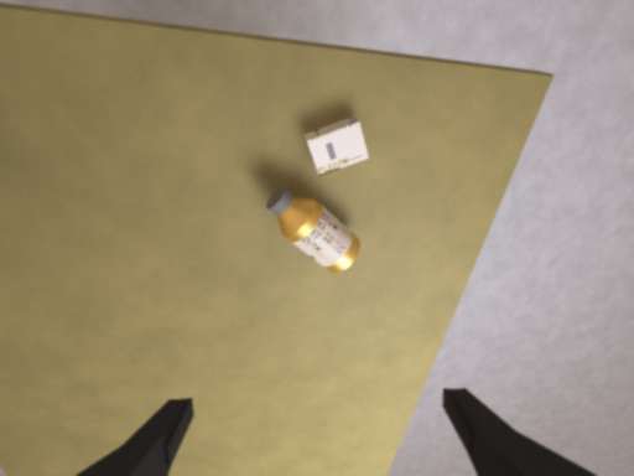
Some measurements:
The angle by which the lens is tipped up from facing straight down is 33 deg.
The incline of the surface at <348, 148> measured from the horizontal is 0 deg.
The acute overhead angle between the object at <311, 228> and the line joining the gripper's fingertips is 48 deg.
